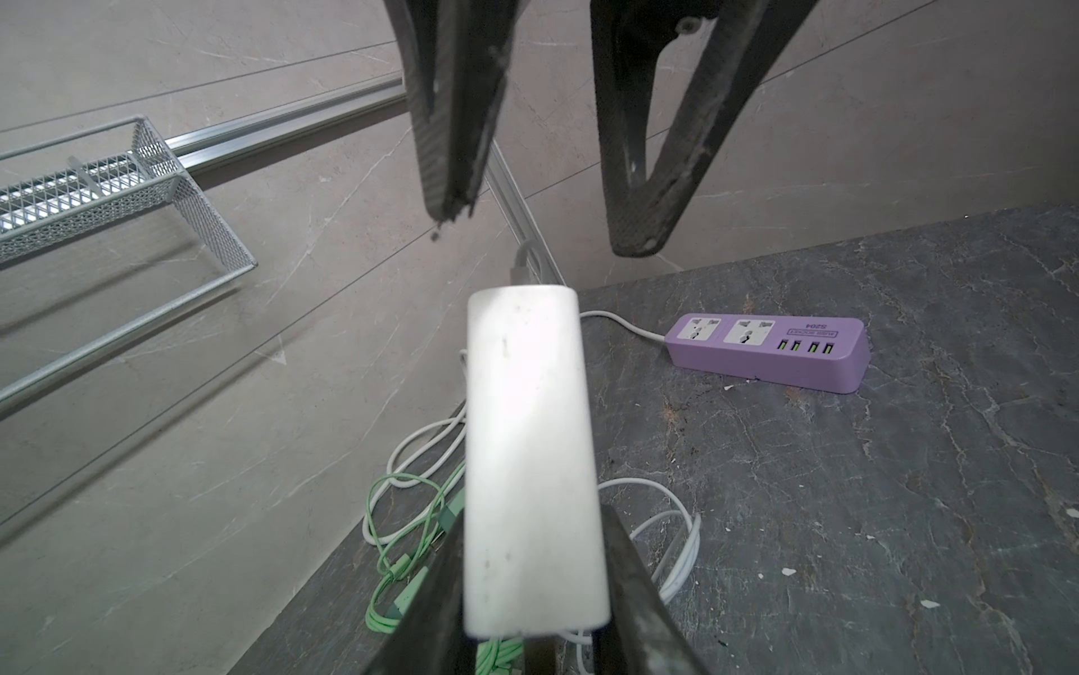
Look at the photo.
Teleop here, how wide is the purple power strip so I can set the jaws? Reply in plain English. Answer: Approximately 5.6 centimetres.
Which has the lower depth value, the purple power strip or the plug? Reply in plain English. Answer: The plug is closer to the camera.
